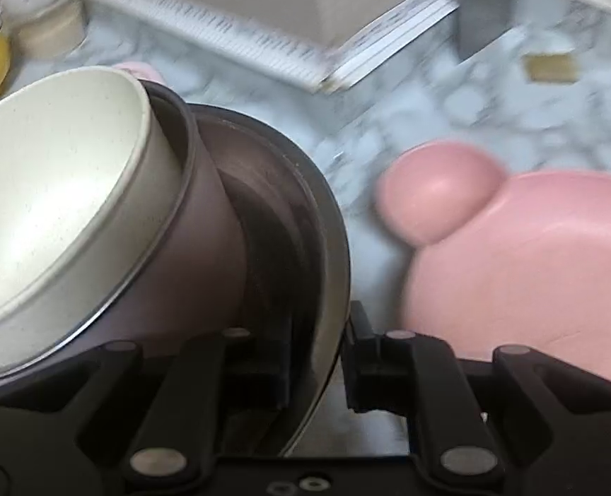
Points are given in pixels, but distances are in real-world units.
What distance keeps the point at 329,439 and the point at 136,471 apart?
0.21m

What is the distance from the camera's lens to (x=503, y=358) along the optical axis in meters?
0.09

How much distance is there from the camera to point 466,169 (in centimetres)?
28.9

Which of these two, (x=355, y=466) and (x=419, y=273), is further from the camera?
(x=419, y=273)

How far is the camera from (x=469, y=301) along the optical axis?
266mm

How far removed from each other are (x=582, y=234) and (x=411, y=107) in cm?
18.7

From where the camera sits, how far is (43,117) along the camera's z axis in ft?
0.55

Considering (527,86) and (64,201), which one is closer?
(64,201)

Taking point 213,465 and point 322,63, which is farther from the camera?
point 322,63

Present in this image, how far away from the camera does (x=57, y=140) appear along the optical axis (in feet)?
0.56

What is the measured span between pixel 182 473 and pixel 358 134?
35.3 cm

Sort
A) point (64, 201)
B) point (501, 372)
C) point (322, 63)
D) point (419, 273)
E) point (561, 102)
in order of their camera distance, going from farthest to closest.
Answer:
point (561, 102)
point (322, 63)
point (419, 273)
point (64, 201)
point (501, 372)

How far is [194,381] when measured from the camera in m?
0.08

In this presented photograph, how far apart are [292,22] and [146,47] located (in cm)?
24.0

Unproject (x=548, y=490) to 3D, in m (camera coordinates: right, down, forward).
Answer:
(0.028, 0.029, 0.052)

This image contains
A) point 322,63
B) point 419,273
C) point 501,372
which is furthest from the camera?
point 322,63

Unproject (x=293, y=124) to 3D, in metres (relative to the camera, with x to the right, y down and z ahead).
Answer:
(-0.009, -0.095, 0.402)

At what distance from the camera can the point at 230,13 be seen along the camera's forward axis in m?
0.39

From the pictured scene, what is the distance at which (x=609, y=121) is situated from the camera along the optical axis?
1.209 ft

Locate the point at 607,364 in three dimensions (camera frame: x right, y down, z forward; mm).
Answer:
(154, 64, 236)

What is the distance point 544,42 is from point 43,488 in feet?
1.68

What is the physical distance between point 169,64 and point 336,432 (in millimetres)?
392

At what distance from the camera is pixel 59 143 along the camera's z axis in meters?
0.17
